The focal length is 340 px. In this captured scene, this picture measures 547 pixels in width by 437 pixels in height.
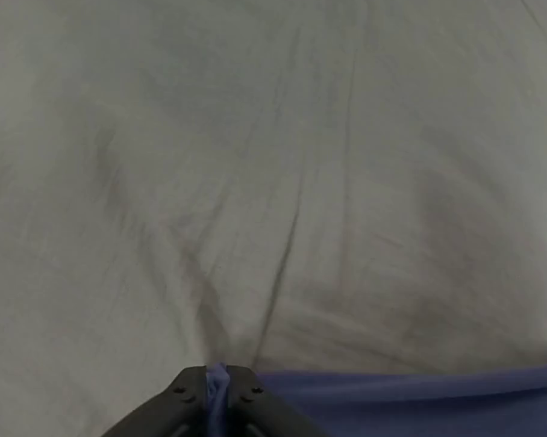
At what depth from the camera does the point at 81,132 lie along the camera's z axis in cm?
16.1

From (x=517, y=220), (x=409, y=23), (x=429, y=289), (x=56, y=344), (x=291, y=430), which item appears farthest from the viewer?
(x=409, y=23)

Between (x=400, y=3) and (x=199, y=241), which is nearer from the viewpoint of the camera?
(x=199, y=241)

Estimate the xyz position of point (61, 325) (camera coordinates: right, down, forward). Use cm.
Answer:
(-8.5, 4.4, 11.6)

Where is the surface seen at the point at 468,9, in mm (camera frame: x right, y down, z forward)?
(235, -236, 311)

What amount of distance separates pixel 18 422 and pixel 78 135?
14.5 cm

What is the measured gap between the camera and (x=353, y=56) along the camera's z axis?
0.218 meters

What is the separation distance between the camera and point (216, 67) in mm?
195

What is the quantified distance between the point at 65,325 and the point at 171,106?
0.125 metres

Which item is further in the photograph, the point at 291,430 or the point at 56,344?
the point at 56,344

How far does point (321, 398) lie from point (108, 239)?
11.0 cm

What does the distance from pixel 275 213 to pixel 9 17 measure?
1.033 feet

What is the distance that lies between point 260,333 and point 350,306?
0.039 metres

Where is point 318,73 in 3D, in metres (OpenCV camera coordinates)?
(0.031, -0.091, 0.204)

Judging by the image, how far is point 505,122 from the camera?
0.215 metres

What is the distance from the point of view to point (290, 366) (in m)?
0.124

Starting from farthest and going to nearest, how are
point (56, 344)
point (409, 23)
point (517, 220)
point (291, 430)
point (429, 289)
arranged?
point (409, 23)
point (517, 220)
point (429, 289)
point (56, 344)
point (291, 430)

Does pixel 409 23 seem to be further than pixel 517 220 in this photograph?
Yes

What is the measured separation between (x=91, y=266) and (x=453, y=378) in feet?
0.539

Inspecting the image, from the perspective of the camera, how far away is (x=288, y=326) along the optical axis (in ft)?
0.430

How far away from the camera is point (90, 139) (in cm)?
15.9

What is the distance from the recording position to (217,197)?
6.02 inches

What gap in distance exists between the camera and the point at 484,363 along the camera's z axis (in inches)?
5.24
